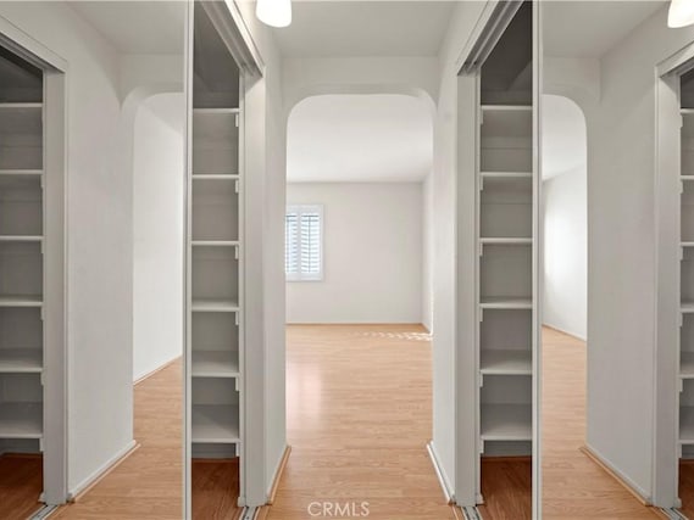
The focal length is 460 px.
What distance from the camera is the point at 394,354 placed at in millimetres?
6093

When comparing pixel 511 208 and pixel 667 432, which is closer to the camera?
pixel 667 432

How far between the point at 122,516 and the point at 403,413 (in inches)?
117

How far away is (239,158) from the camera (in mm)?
2084

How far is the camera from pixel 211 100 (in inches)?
68.7

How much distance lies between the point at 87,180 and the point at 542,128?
1085 mm

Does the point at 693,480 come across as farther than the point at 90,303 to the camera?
No

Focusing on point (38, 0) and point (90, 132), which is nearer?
point (38, 0)

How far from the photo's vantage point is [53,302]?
564 millimetres

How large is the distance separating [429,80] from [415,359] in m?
3.81

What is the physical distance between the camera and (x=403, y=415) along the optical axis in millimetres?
3560

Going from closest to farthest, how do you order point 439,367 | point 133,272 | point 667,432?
point 667,432 < point 133,272 < point 439,367

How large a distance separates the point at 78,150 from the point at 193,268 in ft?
3.24

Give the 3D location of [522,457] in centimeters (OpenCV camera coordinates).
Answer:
(67, 76, 175)

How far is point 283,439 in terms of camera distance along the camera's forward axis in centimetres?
288

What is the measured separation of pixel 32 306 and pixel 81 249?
0.14 metres

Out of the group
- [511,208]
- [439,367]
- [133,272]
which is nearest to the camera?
[133,272]

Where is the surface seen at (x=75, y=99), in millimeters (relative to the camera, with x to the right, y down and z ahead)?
(-361, -214, 613)

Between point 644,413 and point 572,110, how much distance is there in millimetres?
633

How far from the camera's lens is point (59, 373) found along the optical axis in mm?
585

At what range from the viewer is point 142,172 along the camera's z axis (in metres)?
0.93

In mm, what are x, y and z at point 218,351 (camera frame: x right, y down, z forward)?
(-503, 360, 1809)

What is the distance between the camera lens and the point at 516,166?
1.90 m
